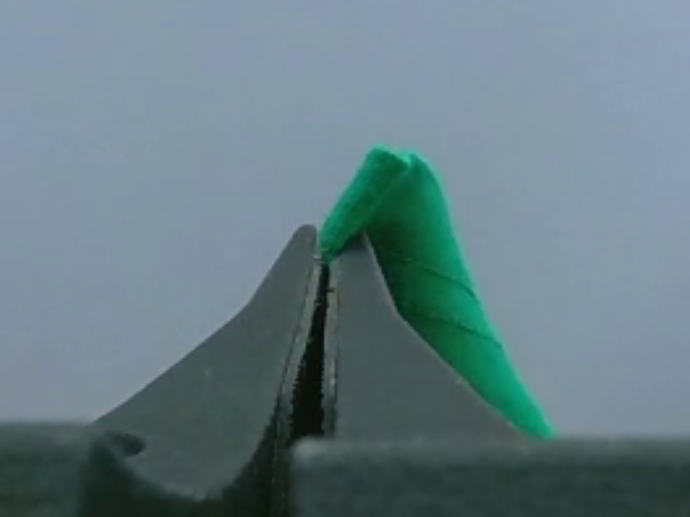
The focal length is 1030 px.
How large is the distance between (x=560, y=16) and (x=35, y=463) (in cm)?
89.4

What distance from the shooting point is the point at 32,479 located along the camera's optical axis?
0.035 meters

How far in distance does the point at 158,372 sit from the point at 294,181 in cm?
18.3

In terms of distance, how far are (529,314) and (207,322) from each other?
296 millimetres

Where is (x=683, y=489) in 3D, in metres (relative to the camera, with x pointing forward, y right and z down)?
(0.033, 0.011, 0.007)

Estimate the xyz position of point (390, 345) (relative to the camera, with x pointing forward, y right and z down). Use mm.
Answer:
(101, 4, 8)

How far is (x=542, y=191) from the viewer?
2.995 feet

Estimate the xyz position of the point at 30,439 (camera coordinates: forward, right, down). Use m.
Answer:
(0.035, -0.010, 0.006)

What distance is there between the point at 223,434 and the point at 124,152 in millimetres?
719

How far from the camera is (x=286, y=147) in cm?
81.8

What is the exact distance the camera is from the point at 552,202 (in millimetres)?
920

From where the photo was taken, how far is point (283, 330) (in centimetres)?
10.7

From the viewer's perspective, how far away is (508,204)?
2.964 feet

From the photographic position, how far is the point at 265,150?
0.812 m

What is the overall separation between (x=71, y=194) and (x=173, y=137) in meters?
0.087

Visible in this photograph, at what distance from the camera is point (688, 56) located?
93.6 cm

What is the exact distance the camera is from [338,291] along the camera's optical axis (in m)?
0.119

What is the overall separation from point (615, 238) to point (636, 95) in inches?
5.31
